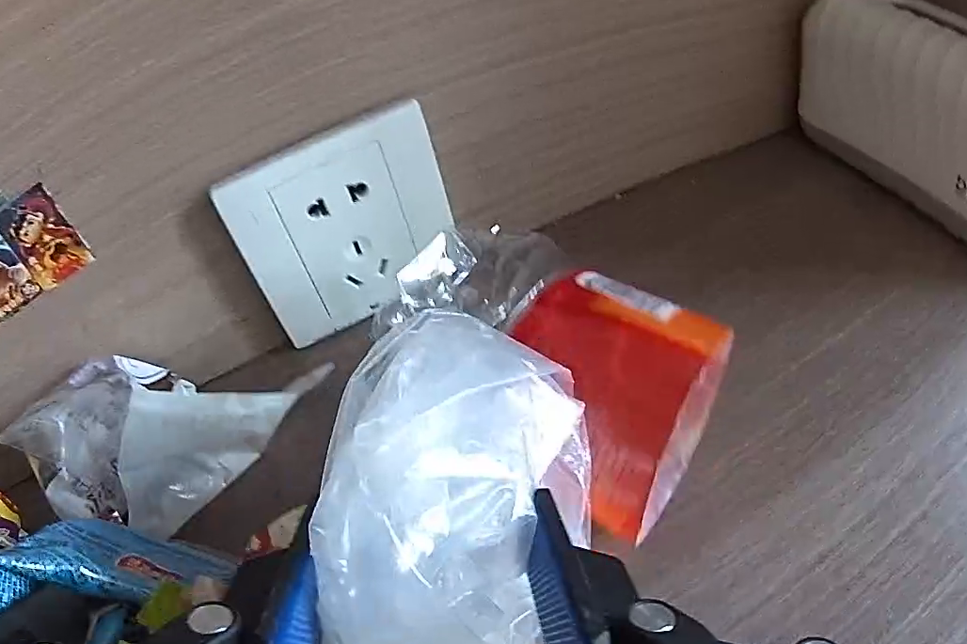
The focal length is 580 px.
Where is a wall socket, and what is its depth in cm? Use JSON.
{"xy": [340, 224], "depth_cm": 21.7}
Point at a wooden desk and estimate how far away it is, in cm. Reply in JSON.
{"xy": [904, 506], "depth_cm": 13.2}
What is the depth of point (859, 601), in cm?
12.0
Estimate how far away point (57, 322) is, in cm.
20.5
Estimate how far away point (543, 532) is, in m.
0.10
